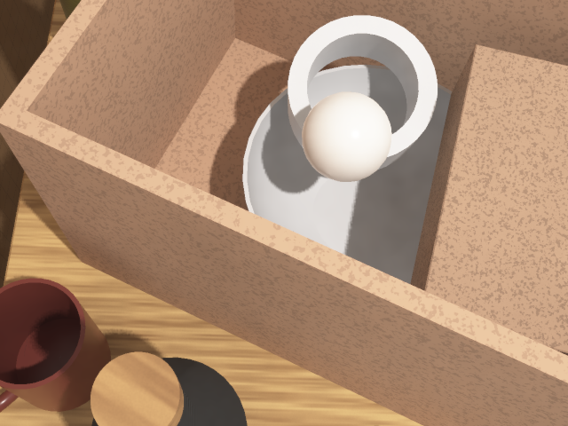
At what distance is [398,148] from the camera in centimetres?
48.8

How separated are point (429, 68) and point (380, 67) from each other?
0.071 m

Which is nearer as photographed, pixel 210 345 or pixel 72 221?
pixel 72 221

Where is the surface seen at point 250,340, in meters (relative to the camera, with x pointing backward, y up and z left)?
(-0.551, -0.097, 0.025)

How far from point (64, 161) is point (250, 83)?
29.3cm

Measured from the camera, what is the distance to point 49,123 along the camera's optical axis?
1.239ft

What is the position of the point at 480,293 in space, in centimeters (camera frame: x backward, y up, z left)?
(-41.2, -4.6, -11.2)

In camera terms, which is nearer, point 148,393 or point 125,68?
point 148,393

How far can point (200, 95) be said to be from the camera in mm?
642

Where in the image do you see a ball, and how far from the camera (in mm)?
(346, 137), 432 mm

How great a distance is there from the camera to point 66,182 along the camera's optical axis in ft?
1.358

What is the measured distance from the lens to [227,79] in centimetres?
65.0

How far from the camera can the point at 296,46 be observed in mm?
637

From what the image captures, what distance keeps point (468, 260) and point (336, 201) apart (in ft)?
0.569

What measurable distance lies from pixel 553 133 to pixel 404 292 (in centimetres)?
16.6

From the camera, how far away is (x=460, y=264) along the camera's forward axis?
0.417 metres

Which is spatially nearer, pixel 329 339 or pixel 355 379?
pixel 329 339

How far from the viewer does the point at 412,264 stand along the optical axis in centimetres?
55.6
